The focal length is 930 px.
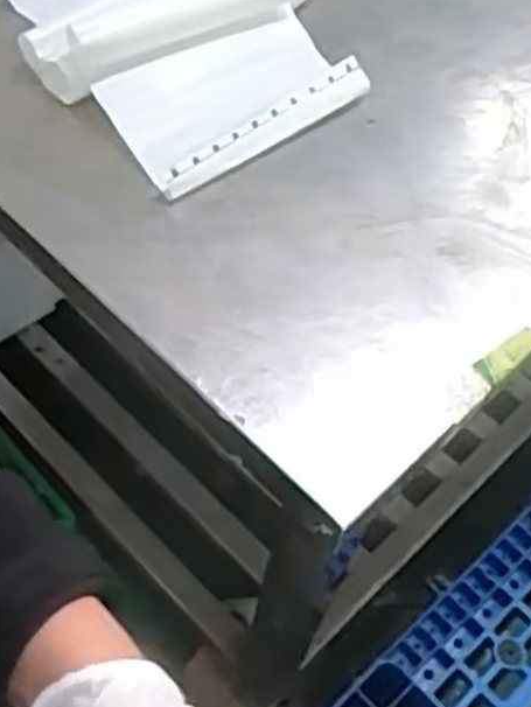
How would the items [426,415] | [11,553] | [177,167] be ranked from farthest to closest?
[177,167] > [426,415] > [11,553]

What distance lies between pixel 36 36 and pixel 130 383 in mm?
664

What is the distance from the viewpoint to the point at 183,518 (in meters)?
1.308

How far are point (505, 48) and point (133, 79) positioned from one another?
339mm

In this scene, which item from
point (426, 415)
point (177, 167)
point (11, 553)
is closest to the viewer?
point (11, 553)

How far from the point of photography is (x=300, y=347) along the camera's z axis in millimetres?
669

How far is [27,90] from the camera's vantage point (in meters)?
0.802

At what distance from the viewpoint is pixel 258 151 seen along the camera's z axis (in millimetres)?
765

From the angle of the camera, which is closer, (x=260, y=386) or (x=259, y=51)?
(x=260, y=386)

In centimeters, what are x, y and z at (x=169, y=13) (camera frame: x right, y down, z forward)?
(-8.2, -29.2, 78.1)

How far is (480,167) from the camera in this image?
30.34 inches

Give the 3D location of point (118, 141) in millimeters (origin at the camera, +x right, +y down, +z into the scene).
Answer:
(-126, -181, 779)

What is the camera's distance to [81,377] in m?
1.395

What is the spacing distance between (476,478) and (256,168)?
0.705 m

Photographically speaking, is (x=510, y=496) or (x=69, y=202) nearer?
(x=69, y=202)

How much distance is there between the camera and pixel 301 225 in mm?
735

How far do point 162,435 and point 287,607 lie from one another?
0.965 ft

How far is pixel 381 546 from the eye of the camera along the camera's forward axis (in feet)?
4.110

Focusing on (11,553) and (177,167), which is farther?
(177,167)

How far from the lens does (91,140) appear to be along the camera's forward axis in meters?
0.783

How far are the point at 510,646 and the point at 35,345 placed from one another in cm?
79.5

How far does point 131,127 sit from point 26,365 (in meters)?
0.726

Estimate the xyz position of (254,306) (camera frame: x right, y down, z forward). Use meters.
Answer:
(-0.008, -0.035, 0.686)
